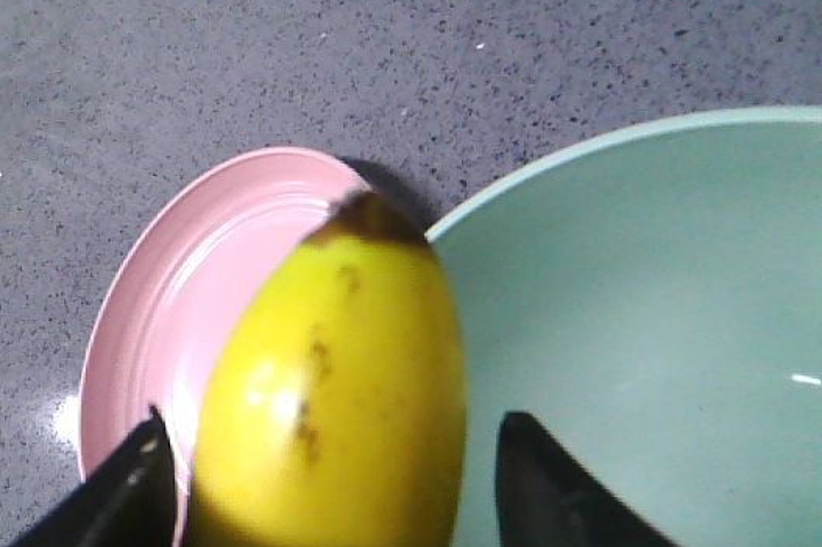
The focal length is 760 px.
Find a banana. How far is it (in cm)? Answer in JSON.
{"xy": [331, 444], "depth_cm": 9.1}
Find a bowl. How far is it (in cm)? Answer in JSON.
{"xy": [637, 273], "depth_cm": 20.4}
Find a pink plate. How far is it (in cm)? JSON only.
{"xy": [214, 245], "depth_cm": 38.8}
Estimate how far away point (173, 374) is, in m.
0.380
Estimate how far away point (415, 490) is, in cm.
9.4
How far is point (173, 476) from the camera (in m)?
0.101
